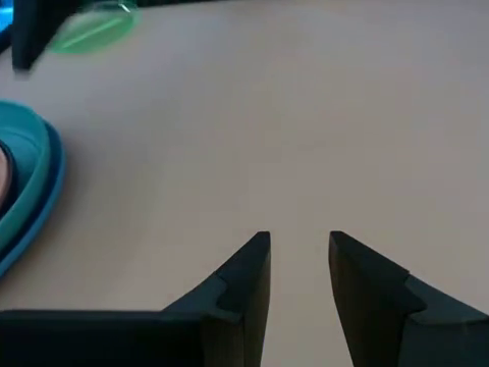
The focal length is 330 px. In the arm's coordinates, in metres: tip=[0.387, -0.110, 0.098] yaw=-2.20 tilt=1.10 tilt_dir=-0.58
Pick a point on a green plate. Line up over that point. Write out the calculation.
Green plate: pixel (3, 120)
Spot straight below the gripper: (304, 344)
Gap right in the picture ≈ -0.273 m
Gap up in the picture ≈ 0.198 m
Picture right, in the arm's axes = (cos(yaw), sin(yaw)) = (cos(-2.20), sin(-2.20)) = (-0.589, -0.808)
Picture up, in the arm's axes = (-sin(yaw), cos(yaw)) = (0.808, -0.589)
Move = gap right · picture right + gap up · picture up = -0.273 · (-0.589, -0.808) + 0.198 · (0.808, -0.589) = (0.321, 0.104) m
New position = tip + move = (0.387, -0.110) + (0.321, 0.104) = (0.708, -0.006) m
Length of the move = √(0.321² + 0.104²) = 0.337 m
Lined up to begin with (within 0.02 m)? 0.337 ≥ 0.02, so no
